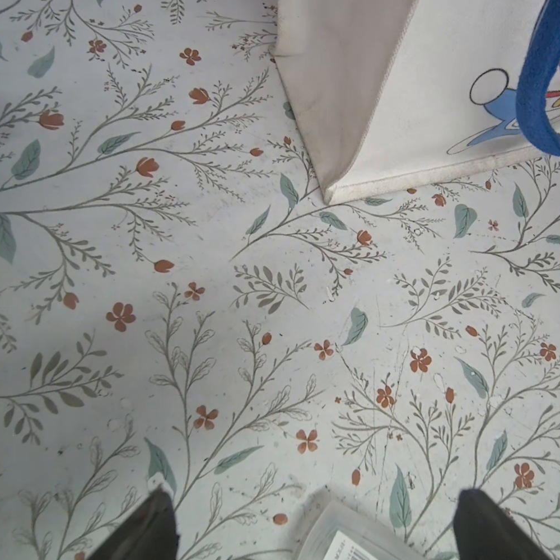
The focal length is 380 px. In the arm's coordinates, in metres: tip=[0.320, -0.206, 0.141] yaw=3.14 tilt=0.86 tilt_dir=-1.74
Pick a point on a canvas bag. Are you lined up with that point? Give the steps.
Canvas bag: pixel (451, 70)
Spot straight below the gripper: (284, 478)
Gap right in the picture ≈ 0.076 m
Gap up in the picture ≈ 0.194 m
Picture right, in the arm's axes = (cos(yaw), sin(yaw)) = (cos(3.14), sin(3.14)) = (-1.000, 0.002)
Picture up, in the arm's axes = (-sin(yaw), cos(yaw)) = (-0.002, -1.000)
Move = gap right * picture right + gap up * picture up = 0.076 * (-1.000, 0.002) + 0.194 * (-0.002, -1.000) = (-0.076, -0.194) m
Target = tip + move = (0.320, -0.206) + (-0.076, -0.194) = (0.244, -0.400) m
Distance to move = sqrt((-0.076)^2 + (-0.194)^2) = 0.208 m
Lined up (within 0.02 m)? 0.208 >= 0.02, so no
